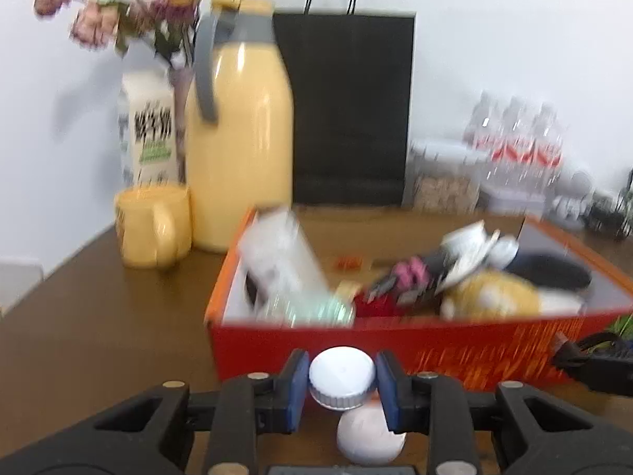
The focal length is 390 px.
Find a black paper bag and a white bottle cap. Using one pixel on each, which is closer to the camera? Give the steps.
Black paper bag: pixel (352, 108), depth: about 54.8 cm
White bottle cap: pixel (343, 377), depth: about 13.1 cm
Comparison: 13.1 < 54.8
Answer: white bottle cap
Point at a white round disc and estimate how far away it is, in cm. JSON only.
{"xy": [370, 439], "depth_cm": 20.3}
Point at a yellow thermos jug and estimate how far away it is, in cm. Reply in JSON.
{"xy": [240, 145], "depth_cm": 42.3}
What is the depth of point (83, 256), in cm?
43.4
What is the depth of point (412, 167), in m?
0.601
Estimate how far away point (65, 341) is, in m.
0.277
